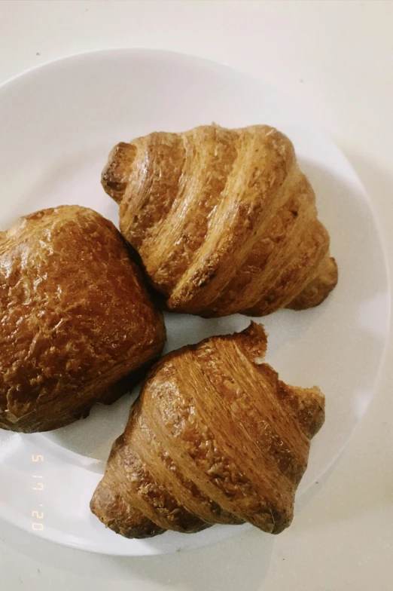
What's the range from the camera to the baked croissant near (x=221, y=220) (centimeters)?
approximately 28.3 cm
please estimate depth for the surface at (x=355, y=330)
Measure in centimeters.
approximately 33.6 cm
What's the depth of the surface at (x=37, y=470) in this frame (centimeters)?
approximately 34.3 cm
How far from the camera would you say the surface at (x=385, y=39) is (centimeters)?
approximately 39.0 cm
